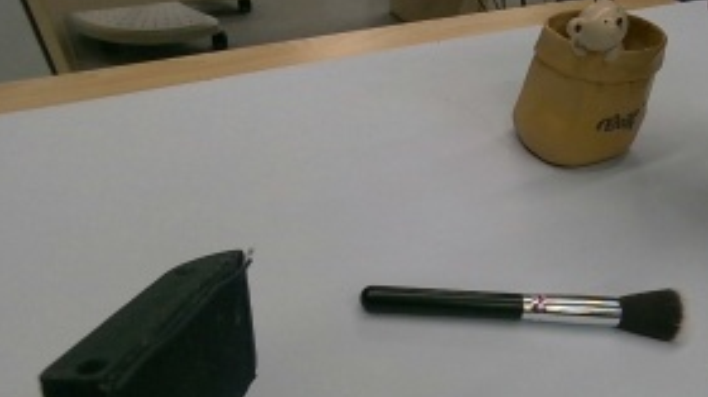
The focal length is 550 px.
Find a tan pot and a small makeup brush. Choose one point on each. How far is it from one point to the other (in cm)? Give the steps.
Tan pot: pixel (582, 97), depth ≈ 32.3 cm
Small makeup brush: pixel (643, 312), depth ≈ 25.1 cm
Offset in the image plane ≈ 11.8 cm
Depth offset = 32.3 − 25.1 = 7.2 cm
Straight-line distance = √(offset in the image plane² + depth offset²) = √(11.8² + 7.2²) = 13.8 cm
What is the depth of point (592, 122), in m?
0.332
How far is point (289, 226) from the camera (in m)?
0.295
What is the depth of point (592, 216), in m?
0.320
